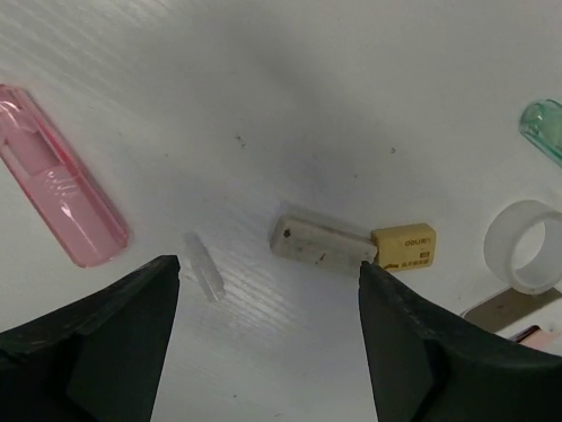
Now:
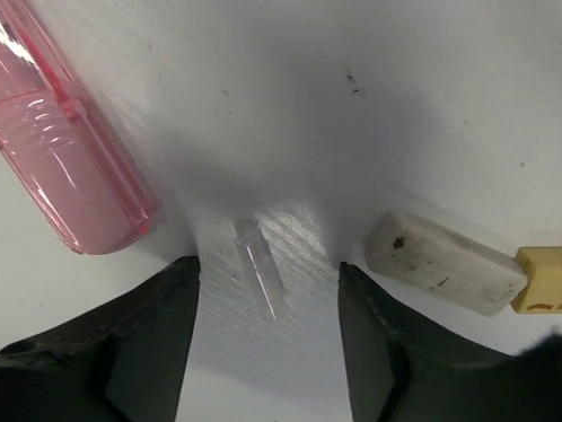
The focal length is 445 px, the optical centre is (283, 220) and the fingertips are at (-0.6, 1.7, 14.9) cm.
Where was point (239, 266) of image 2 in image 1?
[189, 264]
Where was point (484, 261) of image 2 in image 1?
[346, 239]
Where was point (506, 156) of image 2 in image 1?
[344, 173]
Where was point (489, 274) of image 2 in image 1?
[351, 248]
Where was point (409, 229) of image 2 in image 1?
[291, 224]
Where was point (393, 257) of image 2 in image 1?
[286, 243]
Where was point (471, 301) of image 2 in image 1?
[344, 269]
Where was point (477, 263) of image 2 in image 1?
[342, 241]
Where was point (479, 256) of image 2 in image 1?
[342, 237]
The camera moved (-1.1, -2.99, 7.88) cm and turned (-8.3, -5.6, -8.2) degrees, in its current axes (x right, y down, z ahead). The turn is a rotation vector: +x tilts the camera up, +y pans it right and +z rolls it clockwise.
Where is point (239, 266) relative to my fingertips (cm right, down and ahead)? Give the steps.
Match in image 1: (189, 264)
Lens distortion: small
With the camera's turn undone = (189, 264) rotated by (8.3, 5.6, 8.2) degrees = (233, 189)
Shift in y = 189 − 266 = -77 px
Pixels from centre = 189 − 220 = -31 px
Depth = (focal length × move down − pixels from centre × move ahead) ÷ shift = (445 × (-2.99) − (-31) × 7.88) ÷ (-77) = (-1330.55 − (-244.28)) ÷ (-77) = -1086.27 ÷ (-77) = 14.1 cm
Right of the camera = (x − centre x) × depth ÷ focal length = (239 − 283) × 14.1 ÷ 445 = -1.4 cm
Down from the camera = (y − centre y) × depth ÷ focal length = (266 − 220) × 14.1 ÷ 445 = 1.5 cm
From the fingertips = (right, down, depth) − fingertips = (-1.4, 1.5, 14.1) − (-0.6, 1.7, 14.9) = (-0.8, -0.2, -0.8) cm
Would closing now pinch that exact spot? yes
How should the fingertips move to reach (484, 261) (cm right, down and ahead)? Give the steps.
Match in image 1: (346, 239)
Lens distortion: small
With the camera's turn undone = (346, 239) rotated by (8.3, 5.6, 8.2) degrees = (393, 186)
Shift in x = 393 − 484 = -91 px
Pixels from centre = 393 − 283 = 110 px
Depth = (focal length × move right − pixels from centre × move ahead) ÷ shift = (445 × (-1.1) − 110 × 7.88) ÷ (-91) = (-489.5 − 866.8) ÷ (-91) = -1356.3 ÷ (-91) = 14.9 cm
Right of the camera = (x − centre x) × depth ÷ focal length = (484 − 283) × 14.9 ÷ 445 = 6.7 cm
Down from the camera = (y − centre y) × depth ÷ focal length = (261 − 220) × 14.9 ÷ 445 = 1.4 cm
From the fingertips = (right, down, depth) − fingertips = (6.7, 1.4, 14.9) − (-0.6, 1.7, 14.9) = (7.3, -0.3, 0.0) cm
Would closing now pinch that exact spot? no
